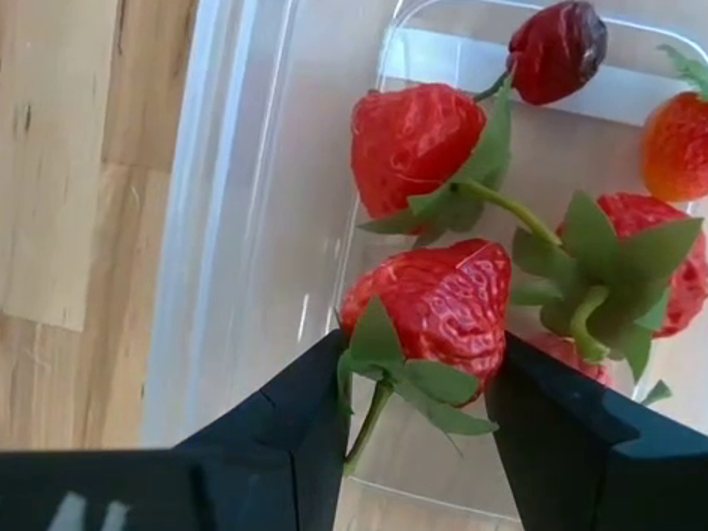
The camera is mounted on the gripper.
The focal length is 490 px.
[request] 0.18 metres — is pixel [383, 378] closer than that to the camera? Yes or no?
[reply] yes
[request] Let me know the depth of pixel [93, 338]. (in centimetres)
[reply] Around 14.3 centimetres.
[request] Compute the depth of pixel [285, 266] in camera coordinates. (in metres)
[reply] 0.132 metres or so.
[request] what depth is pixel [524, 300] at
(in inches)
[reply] Pixel [524, 300] sits about 3.8 inches away.
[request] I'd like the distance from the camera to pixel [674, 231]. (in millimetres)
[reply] That's 81 millimetres.
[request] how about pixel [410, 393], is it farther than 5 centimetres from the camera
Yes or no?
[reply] yes
